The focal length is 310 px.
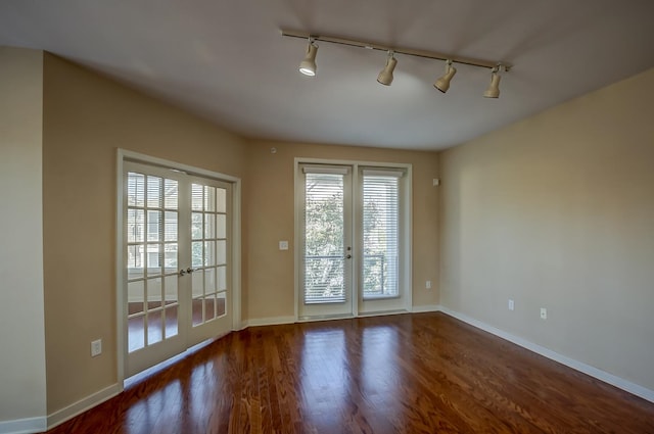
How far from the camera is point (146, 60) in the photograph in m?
2.25

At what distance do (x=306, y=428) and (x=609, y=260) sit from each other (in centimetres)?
291

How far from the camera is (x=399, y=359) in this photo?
10.4ft

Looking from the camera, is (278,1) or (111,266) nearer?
(278,1)

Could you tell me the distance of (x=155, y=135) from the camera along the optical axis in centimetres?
291

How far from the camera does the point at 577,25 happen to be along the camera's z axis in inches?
72.8

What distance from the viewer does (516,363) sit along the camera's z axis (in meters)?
3.10

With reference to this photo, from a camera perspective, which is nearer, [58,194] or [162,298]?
[58,194]

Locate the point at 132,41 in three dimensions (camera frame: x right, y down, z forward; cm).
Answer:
(-128, -116, 201)

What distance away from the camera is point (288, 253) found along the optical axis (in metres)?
4.37

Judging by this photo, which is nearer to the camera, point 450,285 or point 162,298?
point 162,298

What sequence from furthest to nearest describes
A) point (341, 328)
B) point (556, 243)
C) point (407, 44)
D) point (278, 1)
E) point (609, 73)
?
1. point (341, 328)
2. point (556, 243)
3. point (609, 73)
4. point (407, 44)
5. point (278, 1)

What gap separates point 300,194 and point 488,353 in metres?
3.03

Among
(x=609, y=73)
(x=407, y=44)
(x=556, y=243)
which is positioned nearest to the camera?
(x=407, y=44)

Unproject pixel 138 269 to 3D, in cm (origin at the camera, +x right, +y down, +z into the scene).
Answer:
(-173, 48, 280)

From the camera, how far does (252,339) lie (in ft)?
12.2

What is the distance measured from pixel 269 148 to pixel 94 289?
268cm

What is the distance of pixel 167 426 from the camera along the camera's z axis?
212 centimetres

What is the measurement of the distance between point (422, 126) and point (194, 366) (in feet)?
12.0

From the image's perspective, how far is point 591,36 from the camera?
1955 mm

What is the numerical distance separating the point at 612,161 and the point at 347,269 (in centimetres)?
319

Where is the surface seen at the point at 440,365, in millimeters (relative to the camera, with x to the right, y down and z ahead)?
(1134, 1474, 3041)

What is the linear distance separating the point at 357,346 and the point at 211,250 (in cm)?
206
